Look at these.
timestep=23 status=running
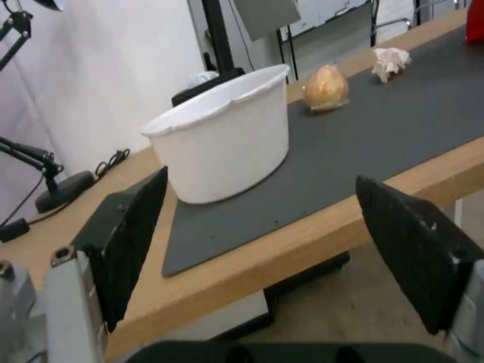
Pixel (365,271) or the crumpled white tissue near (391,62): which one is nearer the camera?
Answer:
The crumpled white tissue near (391,62)
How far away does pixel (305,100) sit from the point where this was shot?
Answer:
About 0.477 meters
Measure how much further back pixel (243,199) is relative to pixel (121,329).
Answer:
About 0.085 meters
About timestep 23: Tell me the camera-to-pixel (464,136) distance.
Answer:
About 0.260 meters
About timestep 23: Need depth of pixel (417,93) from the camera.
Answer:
About 0.380 meters
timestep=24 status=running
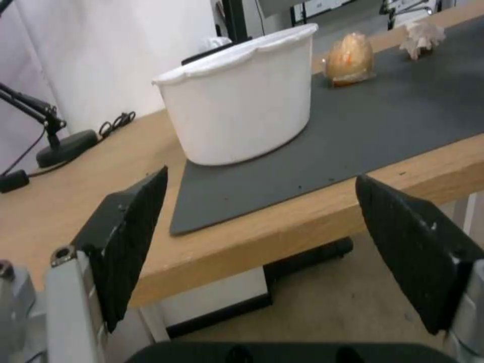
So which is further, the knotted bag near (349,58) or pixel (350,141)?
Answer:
The knotted bag near (349,58)
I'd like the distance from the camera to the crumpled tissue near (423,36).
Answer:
About 0.425 meters
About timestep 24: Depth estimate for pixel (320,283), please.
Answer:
About 1.149 meters
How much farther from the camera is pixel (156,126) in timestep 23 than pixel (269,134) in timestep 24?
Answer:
0.106 meters
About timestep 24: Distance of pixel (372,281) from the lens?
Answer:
About 1.082 meters
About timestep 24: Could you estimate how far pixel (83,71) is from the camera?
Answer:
About 0.752 meters
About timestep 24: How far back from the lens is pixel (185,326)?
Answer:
About 1.146 meters
